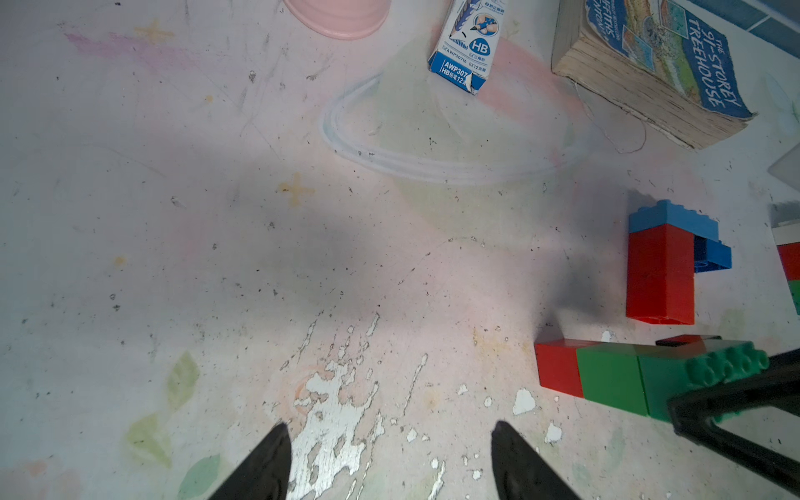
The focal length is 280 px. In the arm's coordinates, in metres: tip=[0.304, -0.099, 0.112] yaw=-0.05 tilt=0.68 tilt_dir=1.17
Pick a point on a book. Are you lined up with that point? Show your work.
Book: pixel (650, 56)
Where the gripper would land if lowered straight down: (350, 371)
Offset right in the picture: about 0.268 m
Offset up in the picture: about 0.261 m
Picture right, in the arm's axes = (cos(yaw), sin(yaw)) = (cos(-0.05), sin(-0.05)) = (0.999, -0.050)
Picture up, in the arm's axes = (-sin(yaw), cos(yaw)) = (0.050, 0.999)
Move = offset right * picture right + offset up * picture up = 0.268 * (0.999, -0.050) + 0.261 * (0.050, 0.999) = (0.281, 0.247) m
Goal = tip + move = (0.304, -0.099) + (0.281, 0.247) = (0.585, 0.148) m
Distance to move = sqrt(0.281^2 + 0.247^2) = 0.374 m
Lined up (within 0.02 m)? 0.374 >= 0.02, so no
